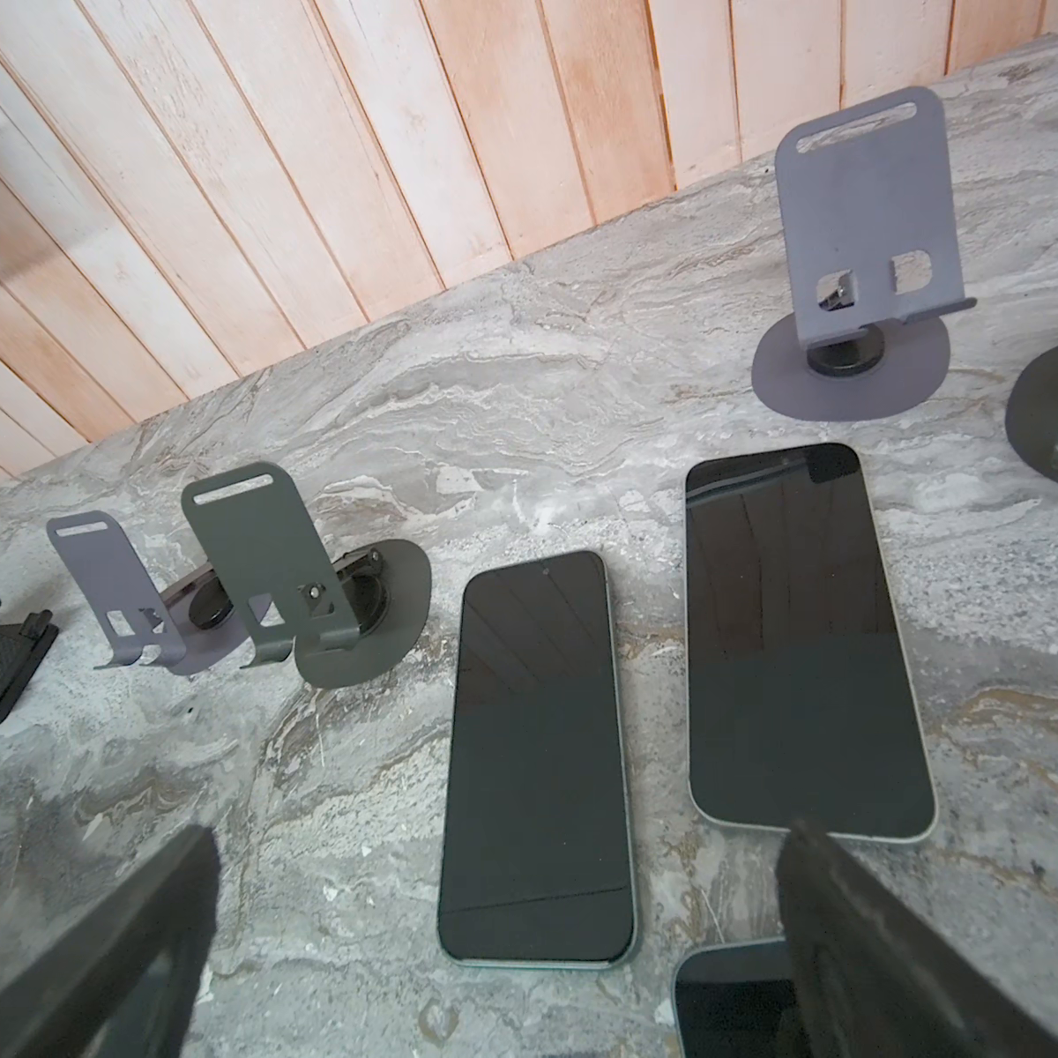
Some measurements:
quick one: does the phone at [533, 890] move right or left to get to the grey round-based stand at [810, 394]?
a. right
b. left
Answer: a
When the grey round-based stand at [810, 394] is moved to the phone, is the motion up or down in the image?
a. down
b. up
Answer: a
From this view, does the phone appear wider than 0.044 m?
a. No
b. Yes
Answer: b
